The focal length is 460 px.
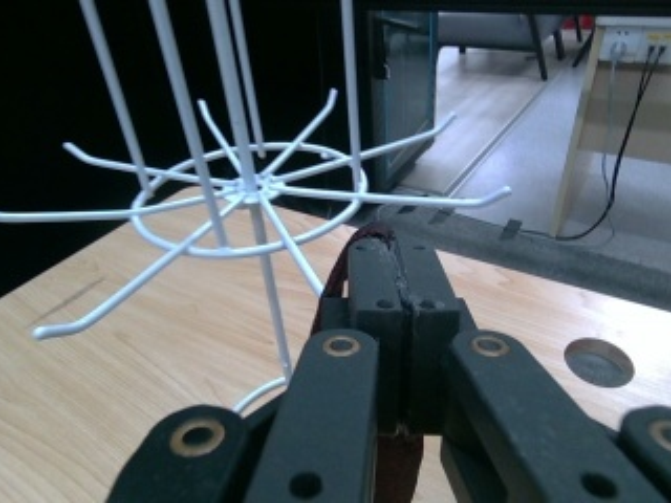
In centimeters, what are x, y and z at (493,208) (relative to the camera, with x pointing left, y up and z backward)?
(-60.6, 16.4, -172.0)

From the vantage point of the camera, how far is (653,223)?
1.538 meters

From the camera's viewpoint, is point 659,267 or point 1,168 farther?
point 659,267

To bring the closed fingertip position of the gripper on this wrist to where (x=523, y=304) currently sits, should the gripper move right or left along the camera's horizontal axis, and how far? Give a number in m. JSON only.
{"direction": "right", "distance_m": 0.157}

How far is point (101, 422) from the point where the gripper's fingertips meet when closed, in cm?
32.7

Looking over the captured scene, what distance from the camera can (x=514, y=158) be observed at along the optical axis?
2035 millimetres

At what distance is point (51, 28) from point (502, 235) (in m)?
1.370

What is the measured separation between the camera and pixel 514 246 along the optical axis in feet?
4.994

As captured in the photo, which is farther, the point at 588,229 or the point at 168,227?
the point at 588,229

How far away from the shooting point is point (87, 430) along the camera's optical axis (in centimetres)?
34.5

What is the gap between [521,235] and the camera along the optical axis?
5.141 feet

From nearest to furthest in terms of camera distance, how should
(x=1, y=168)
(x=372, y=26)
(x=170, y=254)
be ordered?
(x=170, y=254), (x=1, y=168), (x=372, y=26)

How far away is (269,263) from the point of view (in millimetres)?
229

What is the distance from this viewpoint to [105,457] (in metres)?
0.325

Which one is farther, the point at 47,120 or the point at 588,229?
the point at 588,229

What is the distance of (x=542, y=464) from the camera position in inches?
1.91

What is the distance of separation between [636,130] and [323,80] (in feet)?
2.906

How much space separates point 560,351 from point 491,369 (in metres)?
0.341

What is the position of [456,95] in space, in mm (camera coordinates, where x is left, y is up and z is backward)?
(-744, 962, -2773)

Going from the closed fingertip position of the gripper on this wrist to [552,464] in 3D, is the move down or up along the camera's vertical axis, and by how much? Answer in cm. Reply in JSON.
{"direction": "down", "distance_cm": 1.7}

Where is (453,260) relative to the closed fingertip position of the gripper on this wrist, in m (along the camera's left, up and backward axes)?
(-0.109, -0.003, -0.353)

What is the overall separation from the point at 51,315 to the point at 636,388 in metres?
0.521

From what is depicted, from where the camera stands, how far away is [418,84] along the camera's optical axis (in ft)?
6.003

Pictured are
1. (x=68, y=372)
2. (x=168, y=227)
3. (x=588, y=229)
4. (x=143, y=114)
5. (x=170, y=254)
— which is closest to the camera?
(x=170, y=254)

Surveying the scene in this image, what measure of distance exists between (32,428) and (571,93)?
298.7 cm

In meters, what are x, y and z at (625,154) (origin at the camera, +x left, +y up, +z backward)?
(-0.835, 0.280, -1.272)

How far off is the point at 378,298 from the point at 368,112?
4.933 ft
